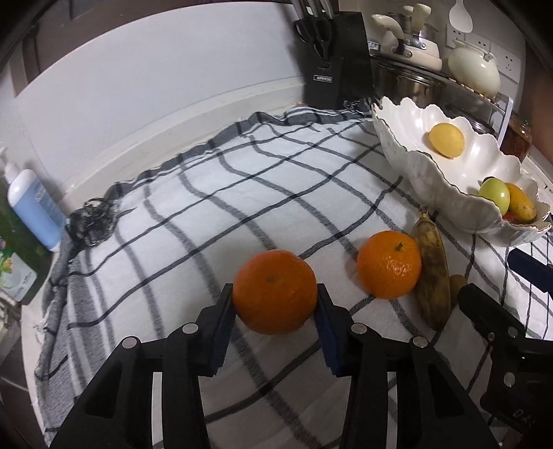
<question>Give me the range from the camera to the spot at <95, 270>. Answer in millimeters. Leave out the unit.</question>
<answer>169</answer>
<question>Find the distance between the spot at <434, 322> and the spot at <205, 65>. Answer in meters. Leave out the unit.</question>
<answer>0.432</answer>
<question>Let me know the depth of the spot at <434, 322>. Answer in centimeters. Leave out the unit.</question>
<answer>10.2</answer>
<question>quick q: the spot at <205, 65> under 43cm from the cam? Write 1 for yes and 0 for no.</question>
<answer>1</answer>
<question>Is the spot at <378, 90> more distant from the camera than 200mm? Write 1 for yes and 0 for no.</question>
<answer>1</answer>
